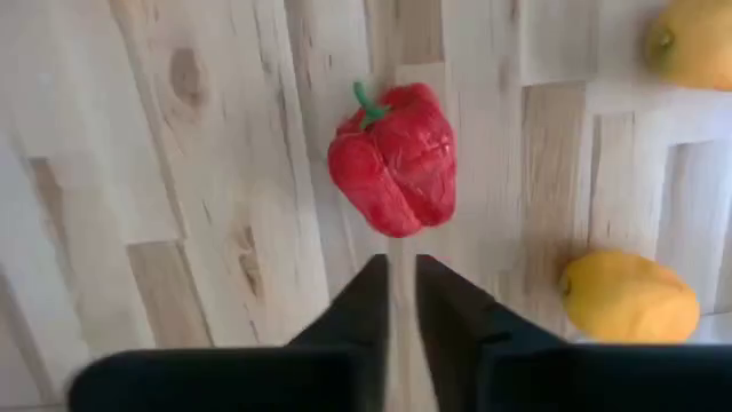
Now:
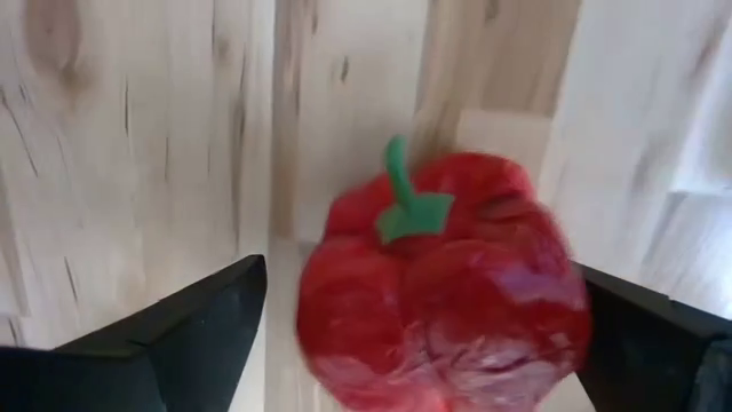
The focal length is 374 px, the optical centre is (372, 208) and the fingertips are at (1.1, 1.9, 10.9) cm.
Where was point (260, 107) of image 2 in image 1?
[291, 93]
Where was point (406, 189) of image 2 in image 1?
[370, 106]
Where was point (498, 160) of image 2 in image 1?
[412, 84]
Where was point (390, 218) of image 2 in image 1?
[364, 119]
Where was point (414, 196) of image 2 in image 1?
[374, 107]
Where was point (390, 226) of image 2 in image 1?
[365, 122]
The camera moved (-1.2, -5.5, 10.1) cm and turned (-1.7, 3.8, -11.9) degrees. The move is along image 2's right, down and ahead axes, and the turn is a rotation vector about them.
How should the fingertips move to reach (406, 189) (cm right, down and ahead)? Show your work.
Same point in image 1: (370, 106)
Lens distortion: small
With the camera's turn undone = (370, 106) rotated by (1.7, -3.8, 11.9) degrees = (368, 93)
Shift in y = 93 − 189 = -96 px
Pixels from centre = 93 − 208 = -115 px
Depth = (focal length × move down − pixels from centre × move ahead) / shift = (374 × (-5.5) − (-115) × 10.1) / (-96) = (-2057 − (-1161.5)) / (-96) = -895.5 / (-96) = 9.3 cm
Right of the camera = (x − centre x) × depth / focal length = (406 − 372) × 9.3 / 374 = 0.8 cm
Down from the camera = (y − centre y) × depth / focal length = (189 − 208) × 9.3 / 374 = -0.5 cm
From the fingertips = (right, down, depth) − fingertips = (0.8, -0.5, 9.3) − (1.1, 1.9, 10.9) = (-0.3, -2.4, -1.6) cm
Between the fingers? no
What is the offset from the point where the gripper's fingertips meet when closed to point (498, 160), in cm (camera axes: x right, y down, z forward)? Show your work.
Same point in image 1: (412, 84)
Lens distortion: small
With the camera's turn undone = (412, 84) rotated by (1.7, -3.8, 11.9) degrees = (413, 81)
Shift in x = 413 − 498 = -85 px
Pixels from centre = 413 − 372 = 41 px
Depth = (focal length × move right − pixels from centre × move ahead) / shift = (374 × (-1.2) − 41 × 10.1) / (-85) = (-448.8 − 414.1) / (-85) = -862.9 / (-85) = 10.2 cm
Right of the camera = (x − centre x) × depth / focal length = (498 − 372) × 10.2 / 374 = 3.4 cm
Down from the camera = (y − centre y) × depth / focal length = (160 − 208) × 10.2 / 374 = -1.3 cm
From the fingertips = (right, down, depth) − fingertips = (3.4, -1.3, 10.2) − (1.1, 1.9, 10.9) = (2.3, -3.2, -0.7) cm
Between the fingers? no
